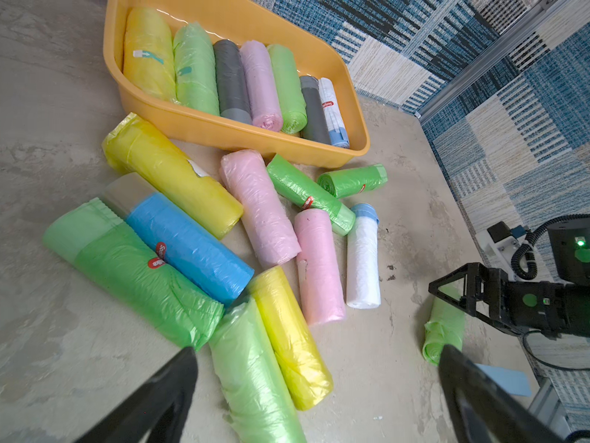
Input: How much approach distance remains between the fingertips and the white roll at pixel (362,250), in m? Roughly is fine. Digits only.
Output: 0.23
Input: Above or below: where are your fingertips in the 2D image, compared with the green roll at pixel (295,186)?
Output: below
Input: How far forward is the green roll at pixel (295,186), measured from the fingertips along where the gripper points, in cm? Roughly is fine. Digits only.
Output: 25
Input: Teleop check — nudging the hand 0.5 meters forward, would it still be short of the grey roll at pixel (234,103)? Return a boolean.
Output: false
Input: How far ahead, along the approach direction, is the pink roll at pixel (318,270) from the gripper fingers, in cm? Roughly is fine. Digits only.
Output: 17
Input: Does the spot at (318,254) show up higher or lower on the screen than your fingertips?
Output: higher
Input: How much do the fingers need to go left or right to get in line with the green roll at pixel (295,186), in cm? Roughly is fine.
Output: left: 3
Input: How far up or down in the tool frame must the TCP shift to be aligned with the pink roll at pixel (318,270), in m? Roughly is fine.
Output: down: 0.10
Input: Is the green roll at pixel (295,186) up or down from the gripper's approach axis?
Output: down
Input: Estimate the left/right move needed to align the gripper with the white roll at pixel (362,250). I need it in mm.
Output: right: 61
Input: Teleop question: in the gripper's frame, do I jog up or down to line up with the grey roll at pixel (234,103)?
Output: up
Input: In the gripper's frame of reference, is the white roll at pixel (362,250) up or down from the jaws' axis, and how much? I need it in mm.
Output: down: 114
